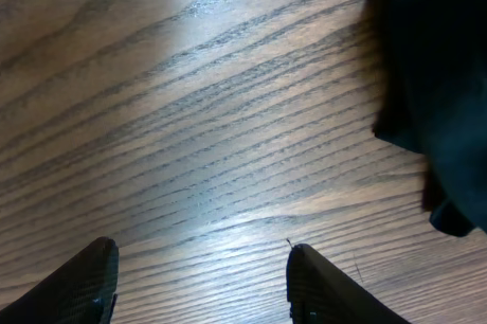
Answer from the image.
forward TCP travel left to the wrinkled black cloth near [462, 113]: 6.0 cm
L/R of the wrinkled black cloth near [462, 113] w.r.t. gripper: Right
